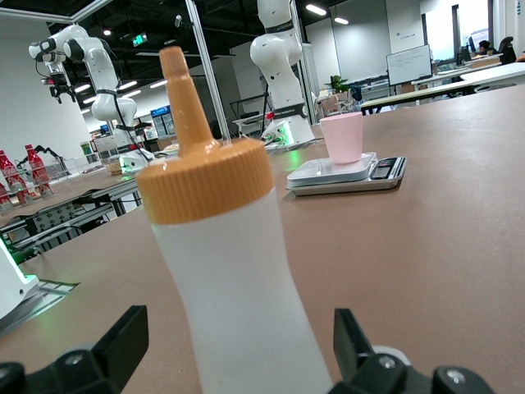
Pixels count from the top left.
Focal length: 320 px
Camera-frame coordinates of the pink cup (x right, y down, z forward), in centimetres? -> (13.3, -11.9, 54.7)
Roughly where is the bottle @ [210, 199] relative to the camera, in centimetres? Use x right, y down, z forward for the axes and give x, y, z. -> (-1.8, 0.0, 10.4)
